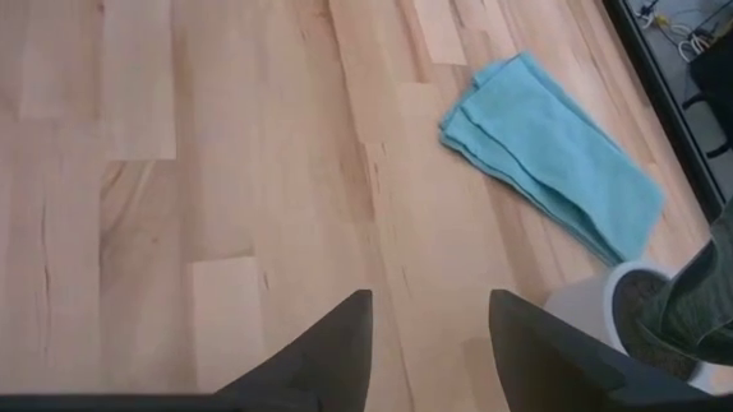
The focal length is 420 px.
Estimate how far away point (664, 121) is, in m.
0.500
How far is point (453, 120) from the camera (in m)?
0.383
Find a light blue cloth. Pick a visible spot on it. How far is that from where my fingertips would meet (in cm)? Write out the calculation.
Where the fingertips would meet: at (437, 301), depth ≈ 10.9 cm
Light blue cloth: at (519, 128), depth ≈ 40.3 cm
Forward = object depth - fingertip depth = 40.3 - 10.9 = 29.4 cm
Right of the fingertips ≈ 10.8 cm
Down from the fingertips ≈ -11.9 cm
Total distance = √(forward² + right² + down²) = √(29.4² + 10.8² + (-11.9)²) = 33.5 cm
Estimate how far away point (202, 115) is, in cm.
31.4
